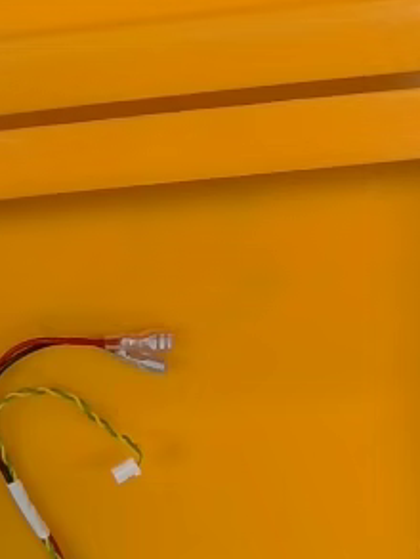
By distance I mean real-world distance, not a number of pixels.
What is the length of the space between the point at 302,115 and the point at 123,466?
0.485ft

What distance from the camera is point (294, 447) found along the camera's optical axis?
25.6 centimetres

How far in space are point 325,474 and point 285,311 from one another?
0.06 m

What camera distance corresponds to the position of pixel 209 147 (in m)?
0.16

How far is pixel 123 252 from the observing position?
238 mm

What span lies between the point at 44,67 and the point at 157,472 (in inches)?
5.85

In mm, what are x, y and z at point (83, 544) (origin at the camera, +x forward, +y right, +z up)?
(267, -46, -96)

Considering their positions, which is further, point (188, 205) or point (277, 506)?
point (277, 506)

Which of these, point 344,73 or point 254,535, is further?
point 254,535

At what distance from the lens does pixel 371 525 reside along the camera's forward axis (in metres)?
0.26

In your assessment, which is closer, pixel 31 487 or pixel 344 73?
pixel 344 73

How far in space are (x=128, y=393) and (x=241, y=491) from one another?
5.3 cm

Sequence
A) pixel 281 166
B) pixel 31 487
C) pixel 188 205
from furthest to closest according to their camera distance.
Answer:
pixel 31 487, pixel 188 205, pixel 281 166

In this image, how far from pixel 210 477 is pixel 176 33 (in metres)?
0.15

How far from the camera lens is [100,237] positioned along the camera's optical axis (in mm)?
237

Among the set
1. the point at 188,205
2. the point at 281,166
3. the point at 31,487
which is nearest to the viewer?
the point at 281,166

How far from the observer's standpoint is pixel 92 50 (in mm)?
162

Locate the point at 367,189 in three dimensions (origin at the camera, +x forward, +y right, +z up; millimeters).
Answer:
(233, 48, 27)

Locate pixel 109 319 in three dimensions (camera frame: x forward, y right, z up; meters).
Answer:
(0.244, -0.033, -0.013)

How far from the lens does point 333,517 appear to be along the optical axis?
26.3 centimetres

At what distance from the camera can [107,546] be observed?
266 mm

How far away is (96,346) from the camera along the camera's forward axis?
246 millimetres

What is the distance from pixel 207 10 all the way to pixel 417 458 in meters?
0.16
